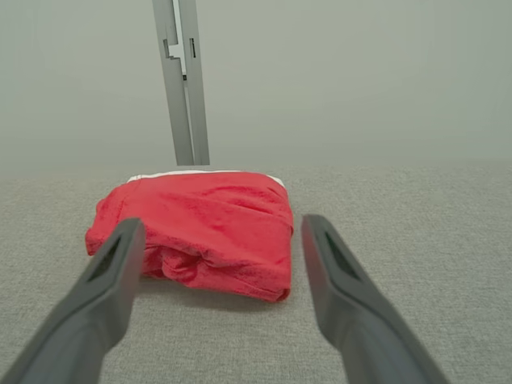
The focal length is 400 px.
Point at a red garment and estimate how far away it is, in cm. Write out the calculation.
Pixel: (213, 215)
Edges: (97, 207), (289, 241)
Span in the image = sqrt((289 - 97)^2 + (241 - 207)^2) = 195 px
Real span ≈ 15.9 cm
Distance from the camera = focal length * real span / span in the image = 400 * 15.9 / 195 = 32.6 cm
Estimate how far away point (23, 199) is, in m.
0.488
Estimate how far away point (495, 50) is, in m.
0.692
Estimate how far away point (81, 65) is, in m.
0.823
